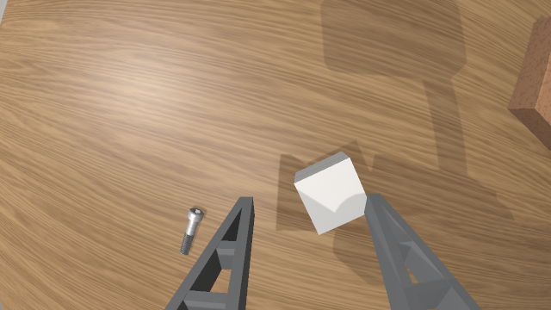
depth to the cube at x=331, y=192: 13.1 centimeters
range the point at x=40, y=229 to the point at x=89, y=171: 9.5 centimeters
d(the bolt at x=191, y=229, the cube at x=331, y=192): 8.7 centimeters
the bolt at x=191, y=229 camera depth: 16.3 centimeters
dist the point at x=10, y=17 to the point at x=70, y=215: 20.5 centimeters
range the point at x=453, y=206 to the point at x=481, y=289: 8.0 centimeters
